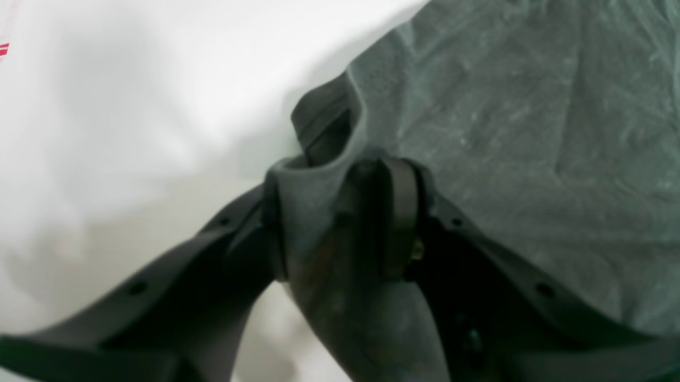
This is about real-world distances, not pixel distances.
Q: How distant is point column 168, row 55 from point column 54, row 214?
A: 82 mm
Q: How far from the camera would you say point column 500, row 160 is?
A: 133 mm
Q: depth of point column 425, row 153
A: 127 mm
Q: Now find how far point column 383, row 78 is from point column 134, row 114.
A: 107 mm
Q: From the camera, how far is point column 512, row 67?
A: 137 mm
